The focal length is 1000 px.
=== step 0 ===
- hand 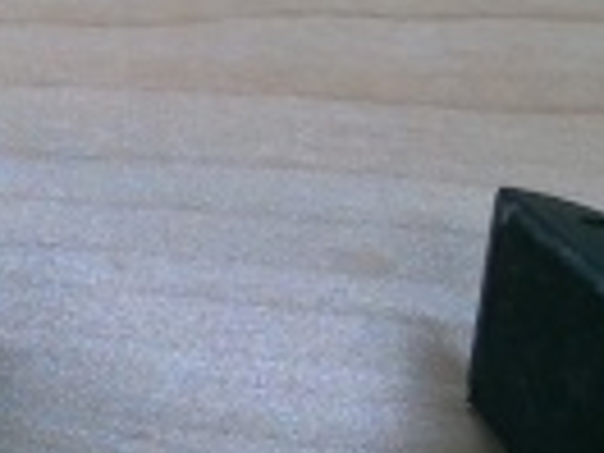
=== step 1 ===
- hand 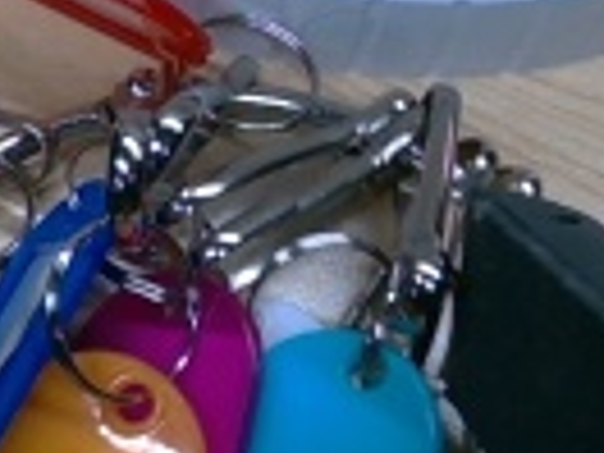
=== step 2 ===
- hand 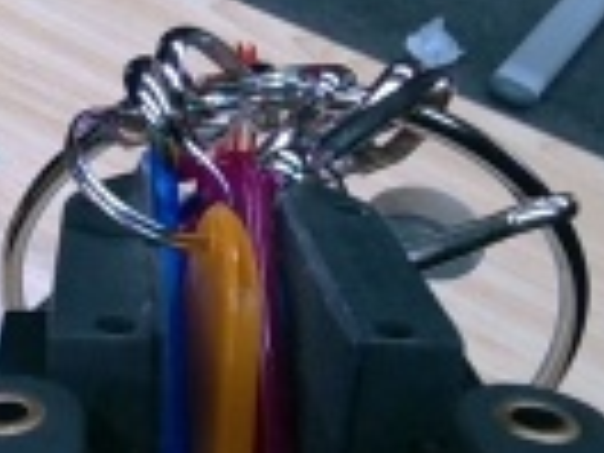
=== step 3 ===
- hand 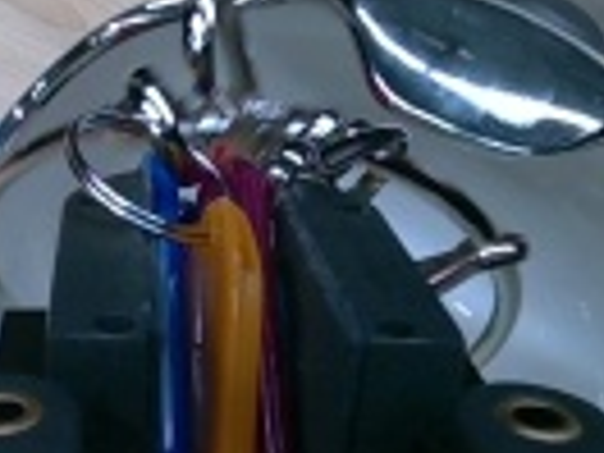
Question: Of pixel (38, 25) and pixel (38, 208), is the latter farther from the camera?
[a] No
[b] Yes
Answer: a

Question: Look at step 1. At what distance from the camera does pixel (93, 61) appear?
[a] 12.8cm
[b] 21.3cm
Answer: a

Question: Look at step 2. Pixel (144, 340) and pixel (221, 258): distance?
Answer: 1.8cm

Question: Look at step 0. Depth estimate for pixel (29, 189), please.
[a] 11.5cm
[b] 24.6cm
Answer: a

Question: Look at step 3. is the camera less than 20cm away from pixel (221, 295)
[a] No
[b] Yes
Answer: b

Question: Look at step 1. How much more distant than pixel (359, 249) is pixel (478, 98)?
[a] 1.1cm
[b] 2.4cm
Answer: b

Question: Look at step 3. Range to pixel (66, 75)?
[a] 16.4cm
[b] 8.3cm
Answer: a

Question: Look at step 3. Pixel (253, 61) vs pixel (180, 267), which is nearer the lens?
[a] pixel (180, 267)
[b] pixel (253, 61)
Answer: a

